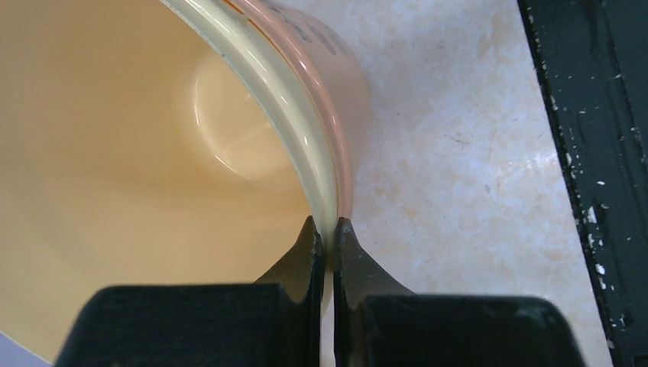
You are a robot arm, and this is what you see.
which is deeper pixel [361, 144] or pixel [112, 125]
Pixel [361, 144].
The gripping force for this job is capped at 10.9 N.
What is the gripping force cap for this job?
10.9 N
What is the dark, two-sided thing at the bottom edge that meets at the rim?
The gripper's jaws
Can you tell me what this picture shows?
A dark two-jawed gripper is at the rim of a smooth cream-and-peach bowl-like container, with a pink one against its outside, above a pale mottled surface with a dark, chipped strip at the right.
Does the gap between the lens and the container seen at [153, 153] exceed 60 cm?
Nope.
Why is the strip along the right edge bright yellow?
It isn't yellow; it's dark, nearly black.
